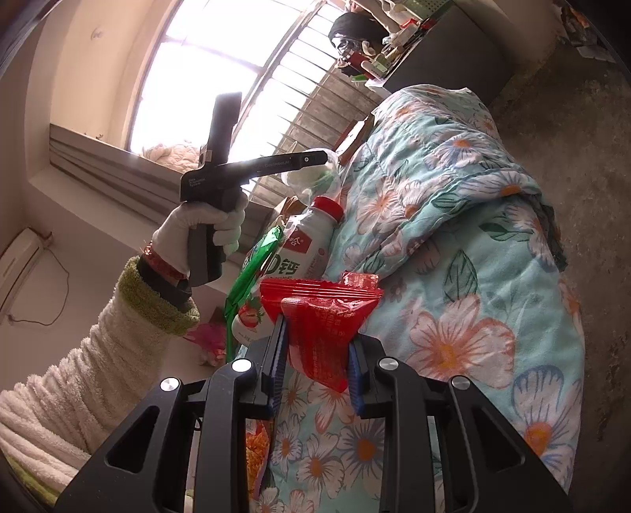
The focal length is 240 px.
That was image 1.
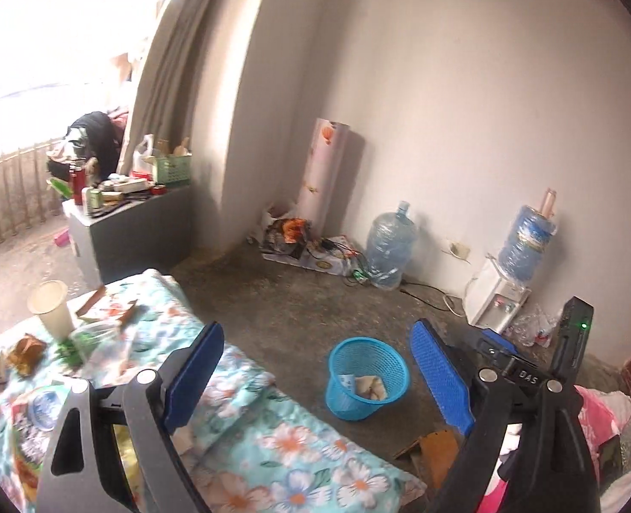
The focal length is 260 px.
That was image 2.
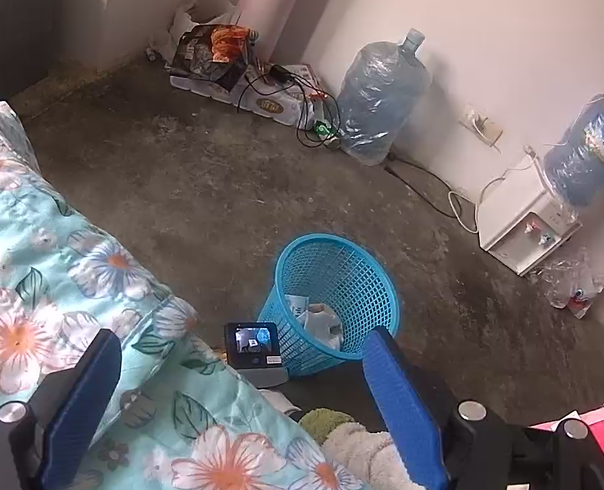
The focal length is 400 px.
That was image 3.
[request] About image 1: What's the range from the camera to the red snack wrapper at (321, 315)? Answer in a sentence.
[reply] The red snack wrapper at (321, 315) sits about 9.9 cm away.
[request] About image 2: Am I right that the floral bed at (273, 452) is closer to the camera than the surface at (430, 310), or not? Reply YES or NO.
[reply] YES
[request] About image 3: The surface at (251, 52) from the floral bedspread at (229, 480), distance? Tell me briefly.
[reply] About 129.1 cm apart.
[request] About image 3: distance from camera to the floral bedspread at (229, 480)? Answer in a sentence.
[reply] It's 19.8 cm away.
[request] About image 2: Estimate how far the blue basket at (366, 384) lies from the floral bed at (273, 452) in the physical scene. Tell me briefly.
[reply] roughly 66.0 cm
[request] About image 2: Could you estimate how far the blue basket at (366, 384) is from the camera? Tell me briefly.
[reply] Approximately 83.3 cm.
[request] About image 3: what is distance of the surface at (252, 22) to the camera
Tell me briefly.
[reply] About 120.1 cm from the camera.
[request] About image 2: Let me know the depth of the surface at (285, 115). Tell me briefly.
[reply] Somewhere near 143.3 cm.
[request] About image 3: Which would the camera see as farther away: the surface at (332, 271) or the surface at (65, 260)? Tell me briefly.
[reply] Farther: the surface at (332, 271)
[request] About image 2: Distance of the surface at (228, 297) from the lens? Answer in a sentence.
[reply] The depth is 116.2 cm.
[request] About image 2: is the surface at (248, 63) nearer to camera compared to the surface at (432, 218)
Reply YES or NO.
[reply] YES
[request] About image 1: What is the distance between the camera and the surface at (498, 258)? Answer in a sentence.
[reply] Its depth is about 10.1 cm.
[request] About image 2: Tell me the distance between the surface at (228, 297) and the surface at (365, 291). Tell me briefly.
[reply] About 74.8 cm apart.
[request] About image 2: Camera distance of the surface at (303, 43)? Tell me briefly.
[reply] Somewhere near 120.0 cm.
